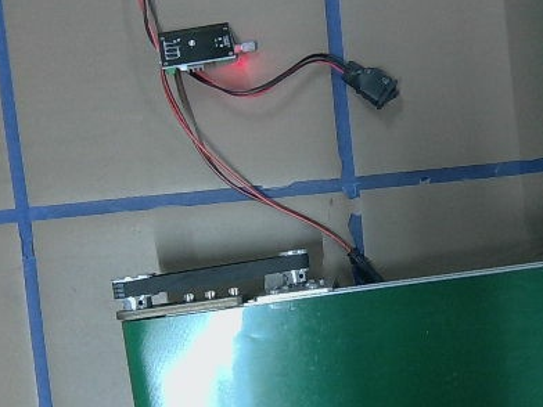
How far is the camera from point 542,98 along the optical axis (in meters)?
0.443

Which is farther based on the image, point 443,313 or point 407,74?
point 407,74

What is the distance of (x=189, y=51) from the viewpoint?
0.456 m

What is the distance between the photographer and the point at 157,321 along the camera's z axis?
393 mm

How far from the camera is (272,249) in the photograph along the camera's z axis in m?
0.466

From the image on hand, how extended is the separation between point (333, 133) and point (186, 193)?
0.115 metres

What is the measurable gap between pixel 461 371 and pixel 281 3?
0.281 m

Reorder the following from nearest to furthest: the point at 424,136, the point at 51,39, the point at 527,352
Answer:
the point at 527,352
the point at 424,136
the point at 51,39

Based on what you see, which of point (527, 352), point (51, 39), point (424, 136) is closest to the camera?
point (527, 352)

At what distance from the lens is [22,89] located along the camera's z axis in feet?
1.608

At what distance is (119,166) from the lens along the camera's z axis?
1.576 ft

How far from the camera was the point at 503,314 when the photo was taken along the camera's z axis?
1.221 ft

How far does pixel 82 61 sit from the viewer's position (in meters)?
0.484

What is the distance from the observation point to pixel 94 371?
1.582 ft

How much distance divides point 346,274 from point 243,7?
204 millimetres

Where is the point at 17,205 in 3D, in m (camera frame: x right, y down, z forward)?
(-0.186, 0.002, 0.490)

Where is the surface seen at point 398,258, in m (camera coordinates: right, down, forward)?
(0.091, 0.039, 0.455)

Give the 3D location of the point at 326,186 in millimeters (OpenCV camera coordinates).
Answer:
(39, -12, 461)

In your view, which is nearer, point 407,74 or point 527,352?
point 527,352

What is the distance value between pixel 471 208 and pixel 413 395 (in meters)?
0.146

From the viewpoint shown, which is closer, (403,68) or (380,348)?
(380,348)

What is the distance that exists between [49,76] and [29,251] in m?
0.128

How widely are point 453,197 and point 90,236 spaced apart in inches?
10.45
